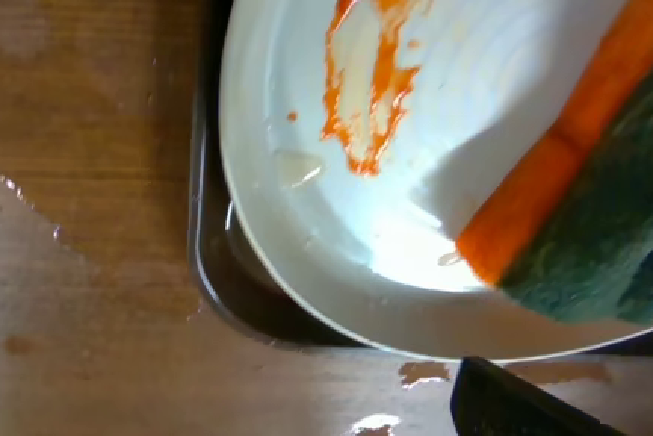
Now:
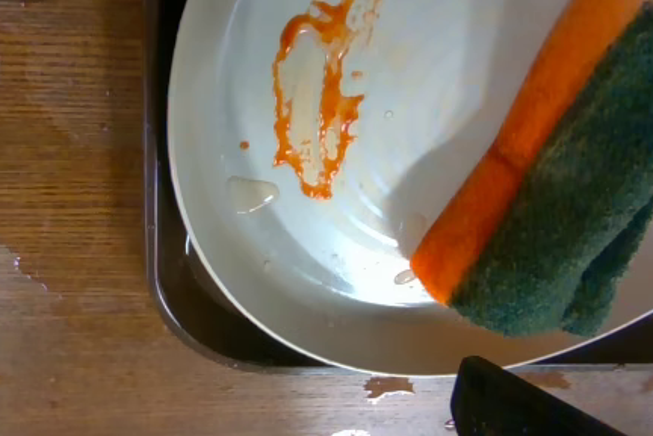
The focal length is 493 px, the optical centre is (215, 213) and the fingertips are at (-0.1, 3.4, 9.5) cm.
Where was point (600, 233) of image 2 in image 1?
out of view
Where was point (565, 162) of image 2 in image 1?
[634, 140]
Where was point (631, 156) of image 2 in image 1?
out of view
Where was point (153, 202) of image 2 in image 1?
[198, 172]
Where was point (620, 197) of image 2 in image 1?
out of view
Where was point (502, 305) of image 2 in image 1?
[555, 289]
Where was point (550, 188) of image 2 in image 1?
[617, 168]
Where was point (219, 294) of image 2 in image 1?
[261, 270]
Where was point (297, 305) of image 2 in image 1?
[338, 284]
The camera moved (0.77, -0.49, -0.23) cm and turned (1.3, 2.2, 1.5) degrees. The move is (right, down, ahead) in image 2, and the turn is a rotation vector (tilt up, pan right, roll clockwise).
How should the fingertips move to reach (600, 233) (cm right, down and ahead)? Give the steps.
Same point in image 1: out of view, so can't triangulate
Depth ≈ 12.9 cm
Right of the camera = (x − centre x) × depth / focal length = (600 − 215) × 12.9 / 493 = 10.1 cm
Down from the camera = (y − centre y) × depth / focal length = (233 − 213) × 12.9 / 493 = 0.5 cm
From the fingertips = (right, down, depth) − fingertips = (10.1, 0.5, 12.9) − (-0.1, 3.4, 9.5) = (10.2, -2.9, 3.4) cm
Is that point where the fingertips would close? no
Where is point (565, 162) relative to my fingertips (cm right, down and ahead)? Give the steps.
Same point in image 1: (634, 140)
Lens distortion: small
Corrected for the turn = (634, 140) rotated by (-1.3, -2.2, -1.5) degrees = (599, 143)
Parallax in x = 599 − 565 = 34 px
Pixels from centre = 599 − 215 = 384 px
Depth = (focal length × move right − pixels from centre × move ahead) / parallax = (493 × 0.77 − 384 × (-0.23)) / 34 = (379.61 − (-88.32)) / 34 = 467.93 / 34 = 13.8 cm
Right of the camera = (x − centre x) × depth / focal length = (565 − 215) × 13.8 / 493 = 9.8 cm
Down from the camera = (y − centre y) × depth / focal length = (162 − 213) × 13.8 / 493 = -1.4 cm
From the fingertips = (right, down, depth) − fingertips = (9.8, -1.4, 13.8) − (-0.1, 3.4, 9.5) = (9.9, -4.8, 4.3) cm
Is that point where the fingertips would close? no
